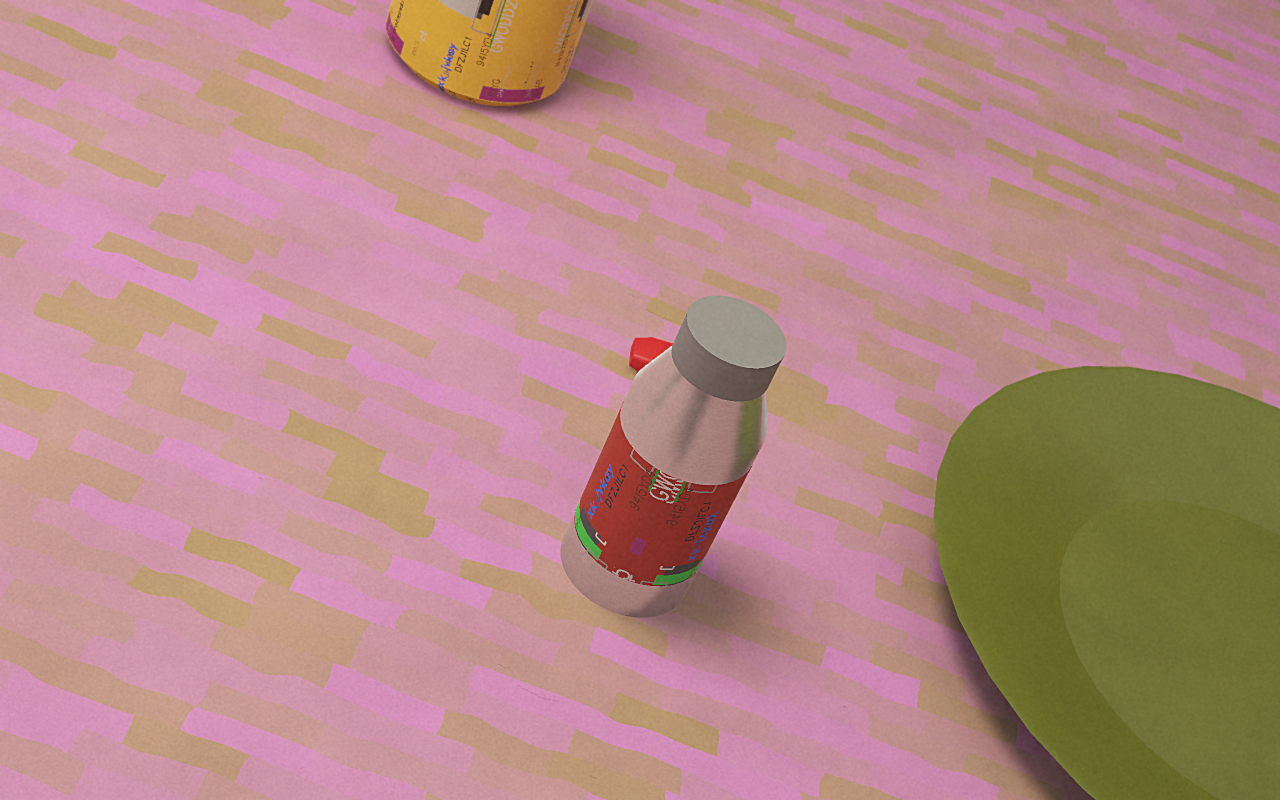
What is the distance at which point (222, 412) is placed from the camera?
603mm

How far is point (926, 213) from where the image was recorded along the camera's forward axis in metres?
0.821

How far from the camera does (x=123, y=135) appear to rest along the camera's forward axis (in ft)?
2.247

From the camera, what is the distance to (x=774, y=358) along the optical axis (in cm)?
54.5

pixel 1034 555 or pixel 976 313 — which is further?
pixel 976 313

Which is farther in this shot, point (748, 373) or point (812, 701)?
point (812, 701)

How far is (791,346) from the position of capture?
0.723 m

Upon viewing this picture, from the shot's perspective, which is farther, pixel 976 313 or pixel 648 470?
pixel 976 313

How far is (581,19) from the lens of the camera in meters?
0.763

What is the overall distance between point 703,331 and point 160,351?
0.183 m

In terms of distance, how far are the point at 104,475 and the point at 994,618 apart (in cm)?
28.1

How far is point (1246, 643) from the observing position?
0.678 m

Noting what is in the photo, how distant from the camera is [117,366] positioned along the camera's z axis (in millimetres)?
603

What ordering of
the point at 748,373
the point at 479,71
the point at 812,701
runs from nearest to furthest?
the point at 748,373, the point at 812,701, the point at 479,71

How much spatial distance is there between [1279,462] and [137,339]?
428mm

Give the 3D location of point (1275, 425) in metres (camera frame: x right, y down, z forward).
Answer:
(0.247, 0.010, 0.756)

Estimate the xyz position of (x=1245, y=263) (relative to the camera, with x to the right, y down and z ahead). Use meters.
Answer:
(0.273, -0.062, 0.879)

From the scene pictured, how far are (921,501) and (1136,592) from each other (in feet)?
0.265

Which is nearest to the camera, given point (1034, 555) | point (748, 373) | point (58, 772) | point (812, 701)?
point (58, 772)

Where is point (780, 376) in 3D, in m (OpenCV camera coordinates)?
(0.051, -0.009, 0.708)

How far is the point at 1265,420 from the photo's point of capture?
0.756 meters

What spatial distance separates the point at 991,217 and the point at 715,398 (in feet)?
1.073

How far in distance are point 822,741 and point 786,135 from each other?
32.6 cm
